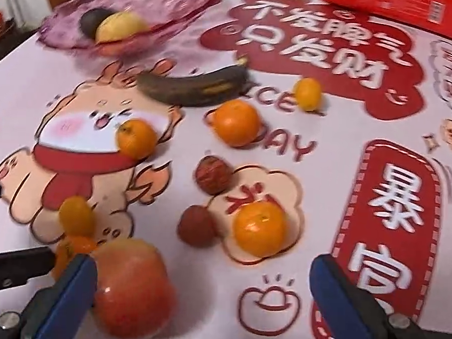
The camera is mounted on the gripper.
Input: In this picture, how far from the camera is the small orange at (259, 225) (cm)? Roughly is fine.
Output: roughly 21 cm
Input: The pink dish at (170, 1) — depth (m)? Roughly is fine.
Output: roughly 0.46 m
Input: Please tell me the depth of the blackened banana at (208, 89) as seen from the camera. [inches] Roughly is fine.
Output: roughly 12 in
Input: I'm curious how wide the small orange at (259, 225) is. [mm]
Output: roughly 38 mm
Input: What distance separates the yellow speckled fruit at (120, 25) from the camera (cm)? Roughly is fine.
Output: roughly 35 cm
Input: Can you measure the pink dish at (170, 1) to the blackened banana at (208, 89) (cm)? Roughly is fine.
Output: roughly 26 cm
